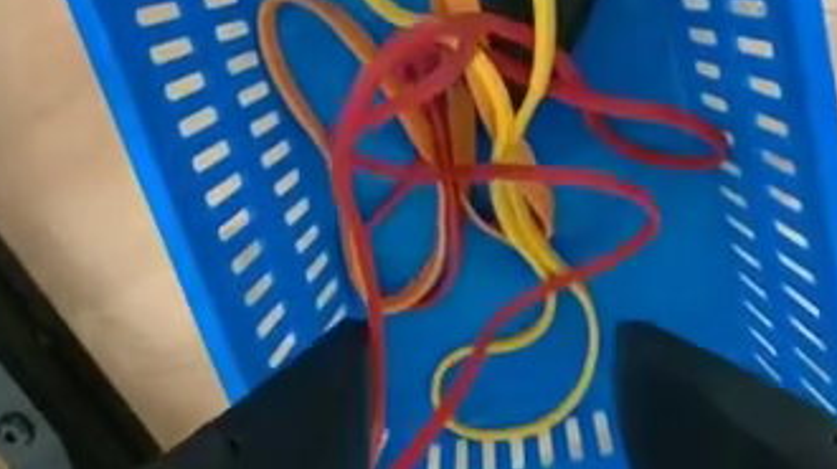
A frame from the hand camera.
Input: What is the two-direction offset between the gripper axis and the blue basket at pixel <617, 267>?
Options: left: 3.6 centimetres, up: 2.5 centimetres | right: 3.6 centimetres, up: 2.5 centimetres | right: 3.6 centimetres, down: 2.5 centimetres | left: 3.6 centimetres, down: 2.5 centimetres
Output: right: 3.6 centimetres, down: 2.5 centimetres
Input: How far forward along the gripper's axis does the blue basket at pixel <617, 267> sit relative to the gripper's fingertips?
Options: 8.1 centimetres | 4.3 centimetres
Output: 8.1 centimetres
